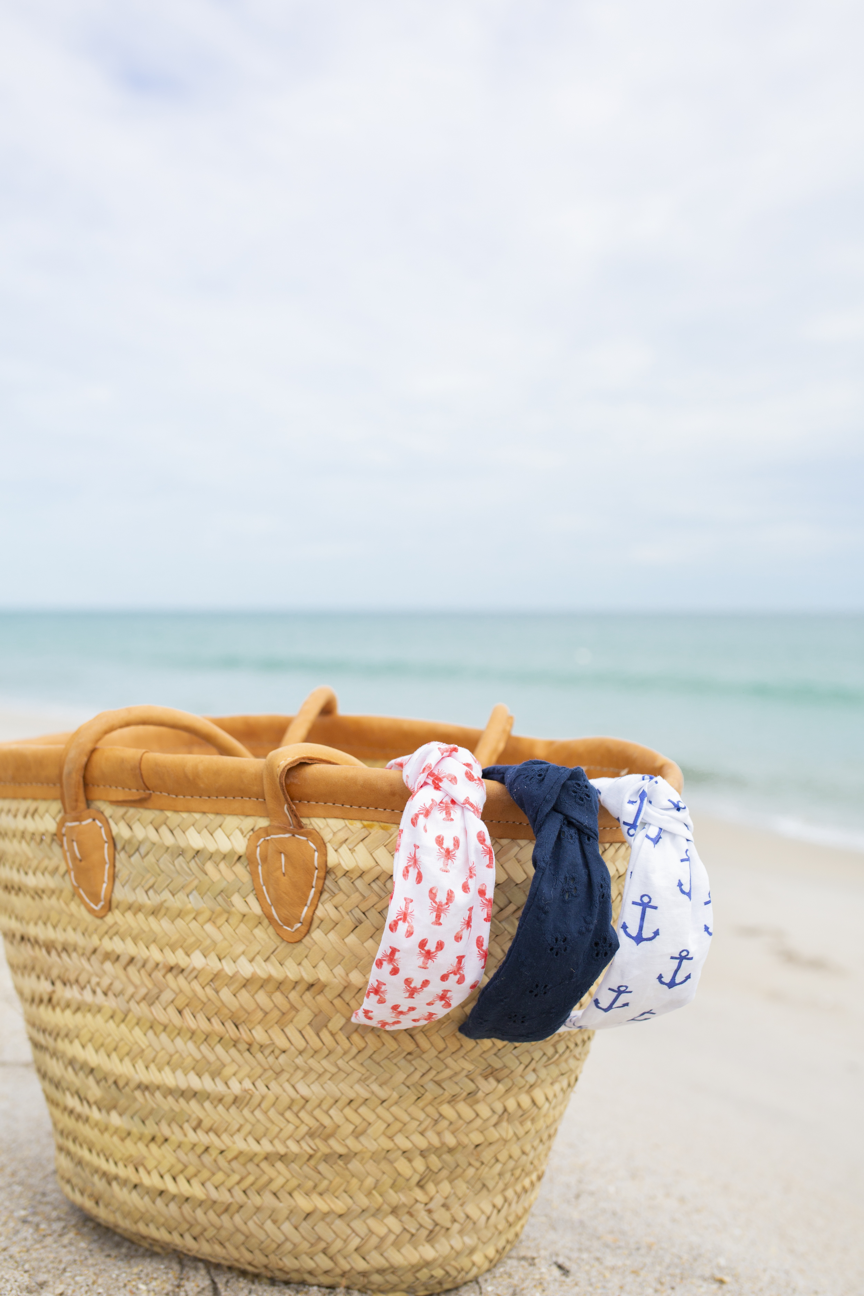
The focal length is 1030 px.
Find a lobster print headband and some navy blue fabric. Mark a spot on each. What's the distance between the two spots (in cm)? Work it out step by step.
Lobster print headband: pixel (434, 893), depth ≈ 52.5 cm
Navy blue fabric: pixel (551, 909), depth ≈ 51.2 cm
Gap in the image plane ≈ 5.8 cm
Depth gap = 52.5 - 51.2 = 1.3 cm
Distance = sqrt(gap in the image plane^2 + depth gap^2) = sqrt(5.8^2 + 1.3^2) = 5.9 cm
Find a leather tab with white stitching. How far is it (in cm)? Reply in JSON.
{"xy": [288, 876], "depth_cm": 58.6}
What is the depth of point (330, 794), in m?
0.574
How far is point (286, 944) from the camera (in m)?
0.600
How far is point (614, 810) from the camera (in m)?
0.567
